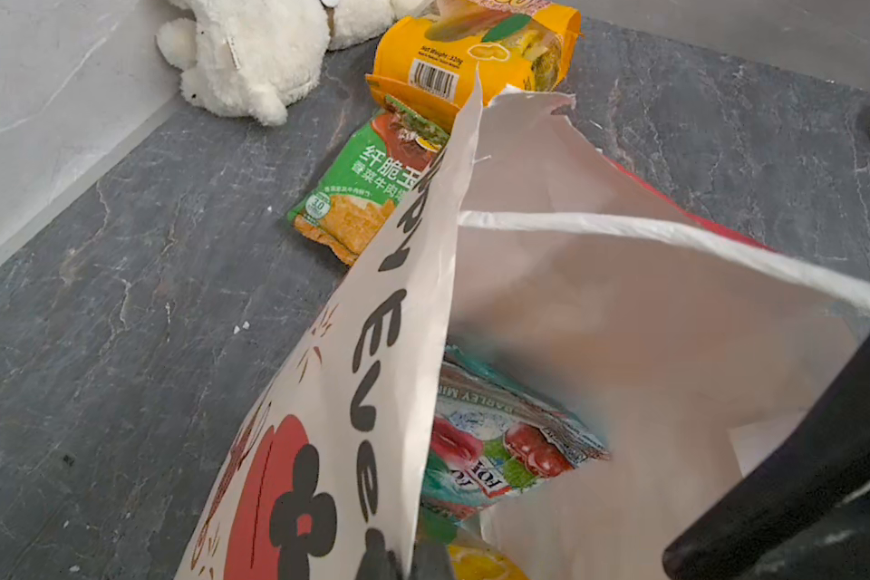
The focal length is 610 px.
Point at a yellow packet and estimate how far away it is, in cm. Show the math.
Location: (494, 38)
Opposite edges: (389, 30), (557, 84)
Size in pixels = √((557 - 389)² + (84 - 30)²) = 176 px
Physical size ≈ 15.6 cm
Distance = focal length × physical size / size in pixels = 610 × 15.6 / 176 = 54.1 cm
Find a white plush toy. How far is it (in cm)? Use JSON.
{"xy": [276, 4], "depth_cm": 53.7}
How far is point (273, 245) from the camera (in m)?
0.491
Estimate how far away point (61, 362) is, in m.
0.435
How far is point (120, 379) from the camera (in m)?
0.425
